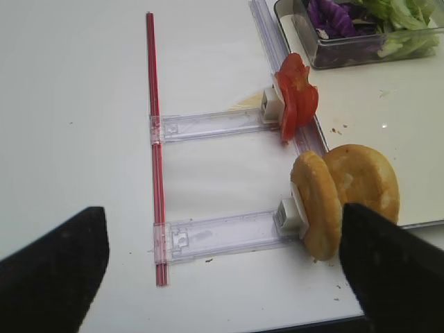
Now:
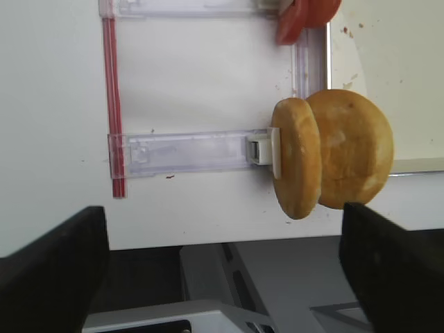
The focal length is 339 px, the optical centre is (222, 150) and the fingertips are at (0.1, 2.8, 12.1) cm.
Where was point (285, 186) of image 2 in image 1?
[313, 229]
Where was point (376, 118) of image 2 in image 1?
[368, 150]
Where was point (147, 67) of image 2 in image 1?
[185, 172]
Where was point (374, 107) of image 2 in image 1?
[364, 147]
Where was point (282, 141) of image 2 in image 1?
[301, 193]
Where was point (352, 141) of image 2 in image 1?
[358, 176]
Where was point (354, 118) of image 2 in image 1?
[353, 157]
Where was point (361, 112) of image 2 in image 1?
[356, 150]
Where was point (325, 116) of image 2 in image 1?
[332, 170]
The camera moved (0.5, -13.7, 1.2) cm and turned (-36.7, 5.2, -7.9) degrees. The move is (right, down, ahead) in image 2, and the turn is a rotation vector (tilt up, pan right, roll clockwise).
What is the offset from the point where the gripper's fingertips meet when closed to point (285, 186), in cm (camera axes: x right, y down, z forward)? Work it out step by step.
Same point in image 1: (313, 229)
Lens distortion: small
Corrected for the turn = (313, 229) rotated by (36.7, -5.2, 7.9) degrees = (287, 14)
Parallax in y = 14 - 186 = -172 px
Pixels from centre = 14 - 150 = -136 px
Depth = (focal length * move down - pixels from centre * move ahead) / parallax = (339 * (-13.7) - (-136) * 1.2) / (-172) = (-4644.3 - (-163.2)) / (-172) = -4481.1 / (-172) = 26.1 cm
Right of the camera = (x - centre x) * depth / focal length = (285 - 222) * 26.1 / 339 = 4.9 cm
Down from the camera = (y - centre y) * depth / focal length = (186 - 150) * 26.1 / 339 = 2.8 cm
Offset = (right, down, depth) - fingertips = (4.9, 2.8, 26.1) - (0.1, 2.8, 12.1) = (4.8, 0.0, 14.0) cm
Would closing now pinch that exact spot? no
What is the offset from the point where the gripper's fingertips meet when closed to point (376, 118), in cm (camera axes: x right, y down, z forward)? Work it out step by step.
Same point in image 1: (368, 150)
Lens distortion: small
Corrected for the turn = (368, 150) rotated by (36.7, -5.2, 7.9) degrees = (374, -72)
Parallax in y = -72 - 118 = -190 px
Pixels from centre = -72 - 150 = -222 px
Depth = (focal length * move down - pixels from centre * move ahead) / parallax = (339 * (-13.7) - (-222) * 1.2) / (-190) = (-4644.3 - (-266.4)) / (-190) = -4377.9 / (-190) = 23.0 cm
Right of the camera ~ 10.3 cm
Down from the camera ~ -2.2 cm
Offset = (right, down, depth) - fingertips = (10.3, -2.2, 23.0) - (0.1, 2.8, 12.1) = (10.2, -5.0, 10.9) cm
Would closing now pinch that exact spot? no
